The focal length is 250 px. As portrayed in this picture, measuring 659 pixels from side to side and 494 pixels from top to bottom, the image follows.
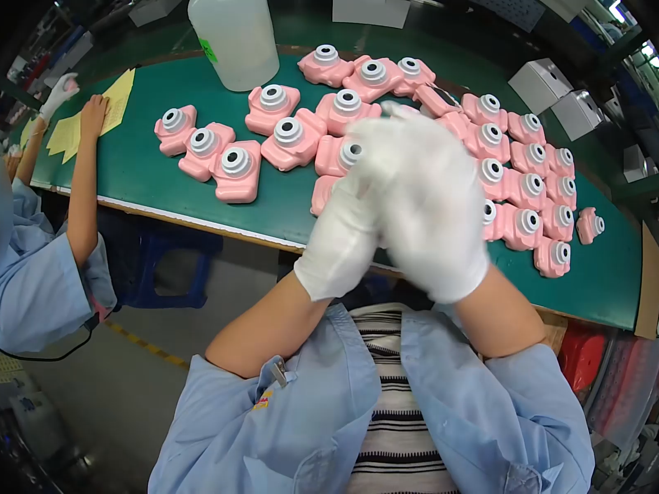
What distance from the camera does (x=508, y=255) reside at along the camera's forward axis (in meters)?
0.30

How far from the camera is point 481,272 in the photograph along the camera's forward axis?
0.17 m

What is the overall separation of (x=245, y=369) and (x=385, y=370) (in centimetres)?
15.4

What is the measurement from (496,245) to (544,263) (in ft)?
0.31

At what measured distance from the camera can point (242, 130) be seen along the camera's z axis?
308 millimetres

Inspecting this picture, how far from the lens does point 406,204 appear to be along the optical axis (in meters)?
0.14

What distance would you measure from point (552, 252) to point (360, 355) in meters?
0.32

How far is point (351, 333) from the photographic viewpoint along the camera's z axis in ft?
0.93

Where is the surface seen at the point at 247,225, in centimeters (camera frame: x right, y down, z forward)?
(-10.3, -2.8, 30.5)

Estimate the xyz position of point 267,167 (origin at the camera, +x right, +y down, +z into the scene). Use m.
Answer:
(-0.079, -0.101, 0.306)

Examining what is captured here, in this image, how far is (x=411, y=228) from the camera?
0.15 m

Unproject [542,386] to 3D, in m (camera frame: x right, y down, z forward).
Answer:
(0.218, 0.141, 0.159)

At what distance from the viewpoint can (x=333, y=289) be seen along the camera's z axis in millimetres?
210

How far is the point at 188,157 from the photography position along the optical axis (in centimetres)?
28.6

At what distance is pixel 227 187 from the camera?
0.28 meters
